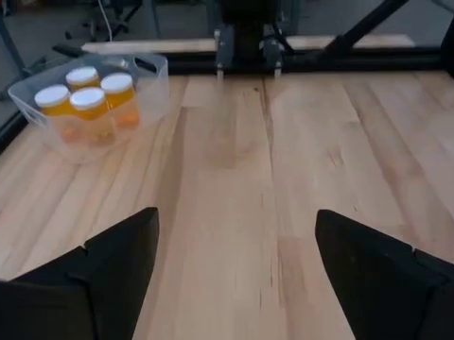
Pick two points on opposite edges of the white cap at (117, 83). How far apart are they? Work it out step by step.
Actual span ≈ 4.5 cm
Opposite edges: (100, 83), (131, 83)
Span in the image = 131 - 100 = 31 px
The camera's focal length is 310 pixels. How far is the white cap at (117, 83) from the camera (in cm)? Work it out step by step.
Distance from the camera = focal length * actual span / span in the image = 310 * 4.5 / 31 = 45.0 cm
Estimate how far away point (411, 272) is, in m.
0.063
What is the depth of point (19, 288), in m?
0.040
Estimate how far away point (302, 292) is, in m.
0.273
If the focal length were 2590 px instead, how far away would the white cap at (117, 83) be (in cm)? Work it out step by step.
Distance from the camera = focal length * actual span / span in the image = 2590 * 4.5 / 31 = 376.0 cm
